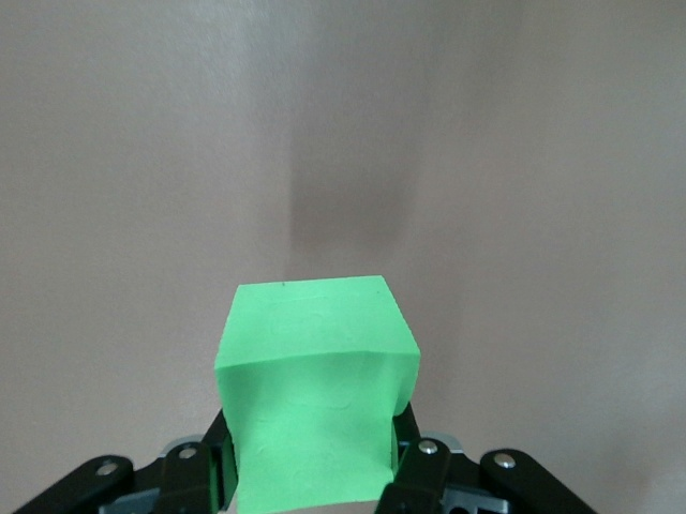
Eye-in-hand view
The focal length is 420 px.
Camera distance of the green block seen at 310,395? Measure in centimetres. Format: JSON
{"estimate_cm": 12.4}

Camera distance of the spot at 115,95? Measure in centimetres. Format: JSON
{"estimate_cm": 22.5}

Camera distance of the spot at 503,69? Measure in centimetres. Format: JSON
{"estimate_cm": 24.0}

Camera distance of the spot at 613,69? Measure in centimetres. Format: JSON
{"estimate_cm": 24.6}

